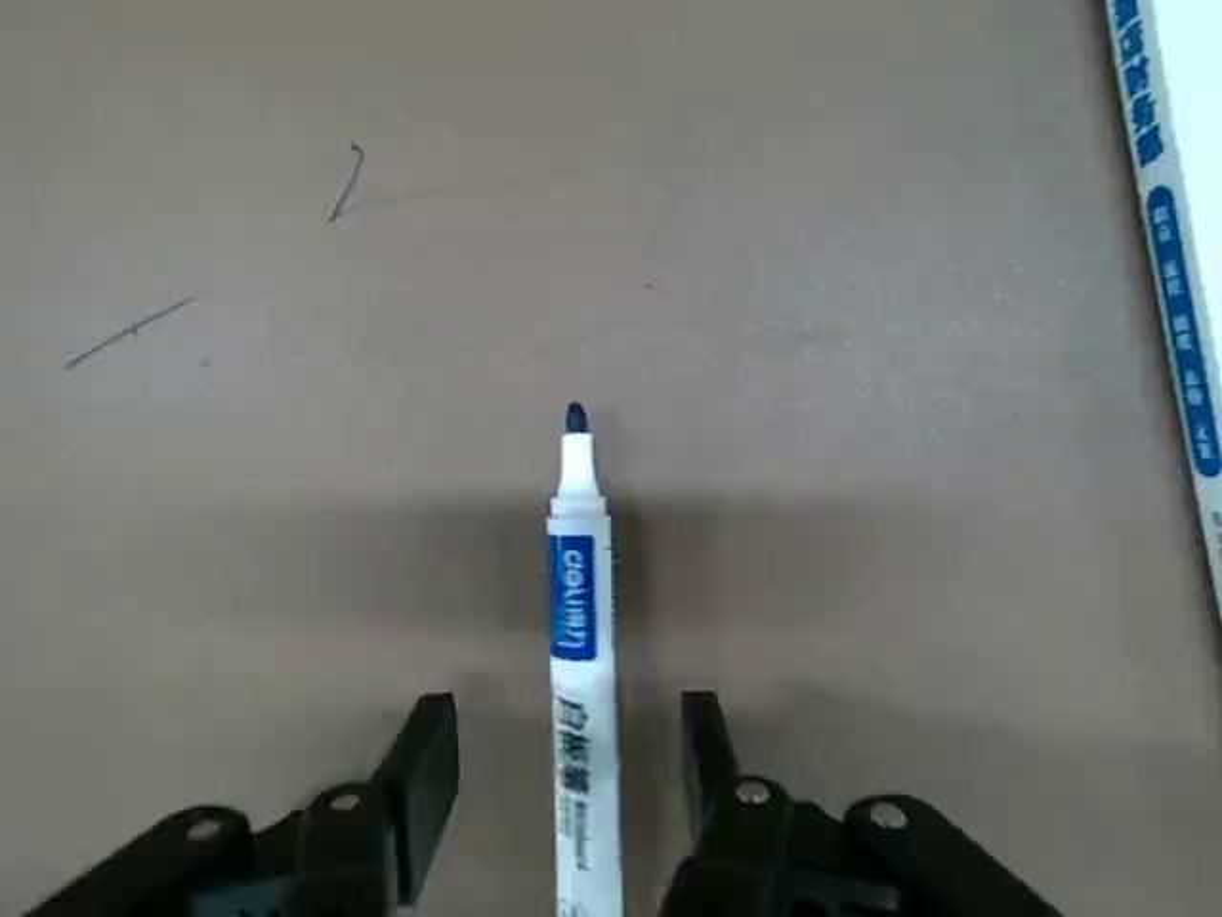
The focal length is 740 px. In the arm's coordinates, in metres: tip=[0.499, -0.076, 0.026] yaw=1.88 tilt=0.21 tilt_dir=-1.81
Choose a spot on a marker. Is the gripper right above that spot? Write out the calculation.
Marker: at (581, 629)
Spot straight below the gripper: (572, 720)
Error right in the image ≈ 0.002 m
Error up in the image ≈ 0.020 m
Image right, in the arm's axes = (cos(yaw), sin(yaw)) = (cos(1.88), sin(1.88)) = (-0.304, 0.953)
Image up, in the arm's axes = (-sin(yaw), cos(yaw)) = (-0.953, -0.304)
Move = error right × image right + error up × image up = 0.002 × (-0.304, 0.953) + 0.020 × (-0.953, -0.304) = (-0.020, -0.004) m
Goal = tip + move = (0.499, -0.076) + (-0.020, -0.004) = (0.479, -0.080) m
Distance to move = √((-0.020)² + (-0.004)²) = 0.02040 m
Lined up (within 0.02 m)? 0.02040 ≥ 0.02, so no
